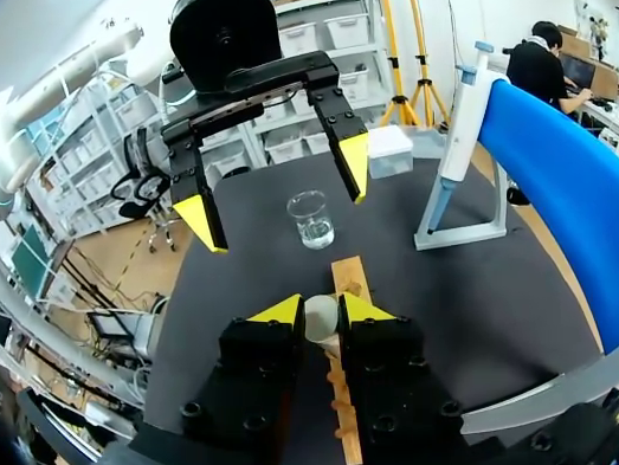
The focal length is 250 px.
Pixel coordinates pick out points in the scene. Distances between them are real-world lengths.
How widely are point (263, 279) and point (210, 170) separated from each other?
1.853 metres

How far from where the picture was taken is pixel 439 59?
167.9cm

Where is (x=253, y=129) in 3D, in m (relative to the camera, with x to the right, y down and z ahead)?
(-0.438, -0.783, 1.774)

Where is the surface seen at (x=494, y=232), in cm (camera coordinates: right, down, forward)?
(29.6, 0.7, 32.3)

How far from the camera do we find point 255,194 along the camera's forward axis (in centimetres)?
62.3

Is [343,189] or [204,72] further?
[343,189]

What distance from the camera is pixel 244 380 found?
71 mm

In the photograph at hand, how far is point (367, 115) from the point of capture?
1934 millimetres

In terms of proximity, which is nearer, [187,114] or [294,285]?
[187,114]

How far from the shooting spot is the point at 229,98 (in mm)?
148

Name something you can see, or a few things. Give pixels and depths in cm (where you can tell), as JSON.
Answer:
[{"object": "white pipette", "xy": [460, 123], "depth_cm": 17.7}, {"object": "blue stand", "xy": [578, 192]}]

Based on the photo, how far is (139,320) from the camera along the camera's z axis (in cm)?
96.6

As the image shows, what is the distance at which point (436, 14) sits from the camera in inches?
53.83

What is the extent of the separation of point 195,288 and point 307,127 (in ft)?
6.104

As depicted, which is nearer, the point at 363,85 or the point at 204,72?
the point at 204,72

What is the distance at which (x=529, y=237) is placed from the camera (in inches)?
11.81

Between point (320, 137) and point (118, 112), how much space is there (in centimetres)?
179.6

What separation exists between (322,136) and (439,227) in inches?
63.56
